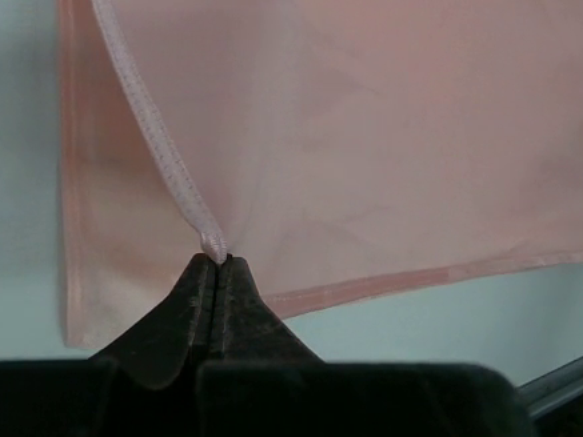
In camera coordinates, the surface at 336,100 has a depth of 29 cm.
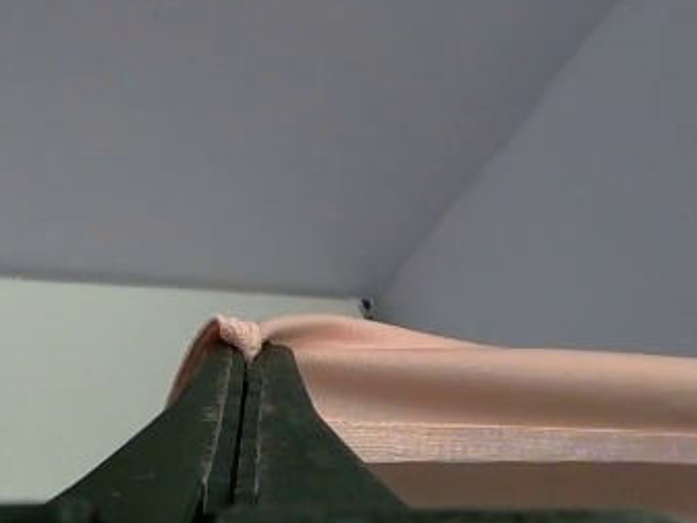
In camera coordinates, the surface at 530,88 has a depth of 105 cm.
